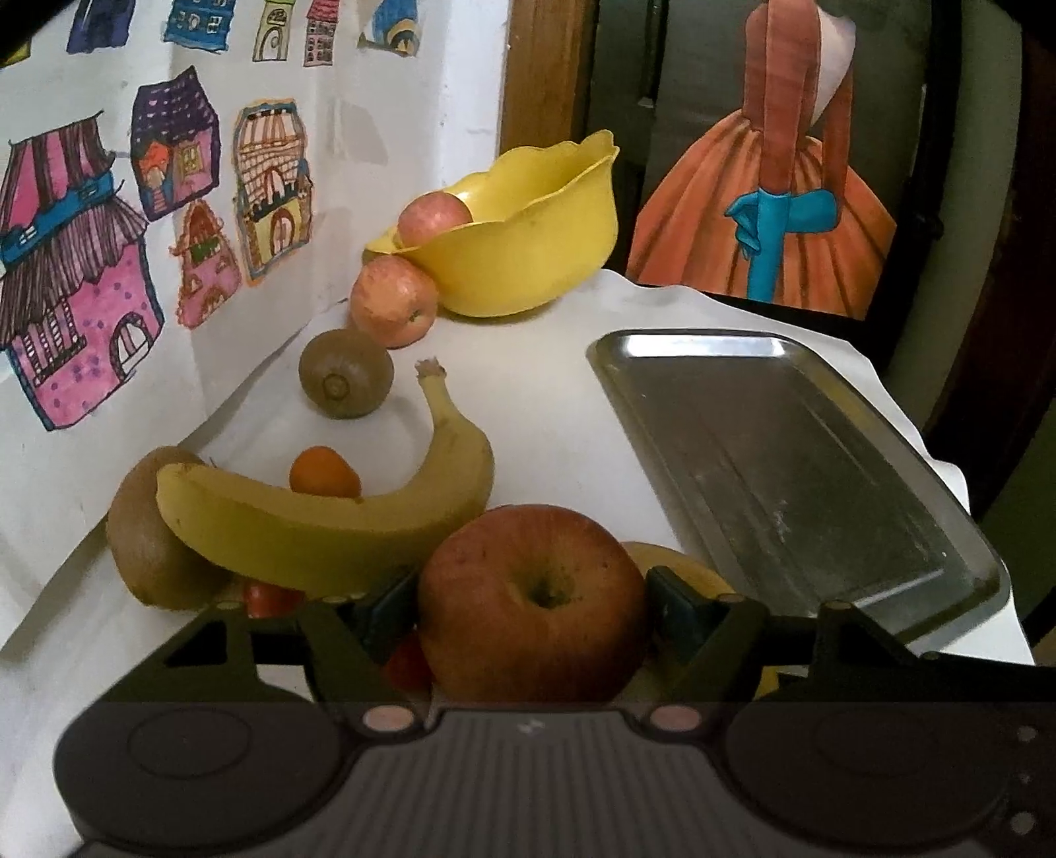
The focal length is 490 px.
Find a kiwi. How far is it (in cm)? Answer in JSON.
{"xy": [159, 570], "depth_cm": 13.6}
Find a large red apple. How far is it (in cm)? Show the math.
Location: (533, 597)
Edge pixels: (418, 604), (645, 604)
Span in the image = 645 − 418 = 227 px
Physical span ≈ 6.1 cm
Depth = focal length × physical span / span in the image = 490 × 6.1 / 227 = 13.2 cm
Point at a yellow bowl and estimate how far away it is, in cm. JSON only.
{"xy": [540, 230], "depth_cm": 30.3}
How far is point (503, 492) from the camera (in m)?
0.238
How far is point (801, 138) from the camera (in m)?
0.626
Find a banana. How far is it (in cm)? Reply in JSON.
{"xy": [321, 546], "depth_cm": 15.0}
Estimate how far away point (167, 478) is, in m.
0.131
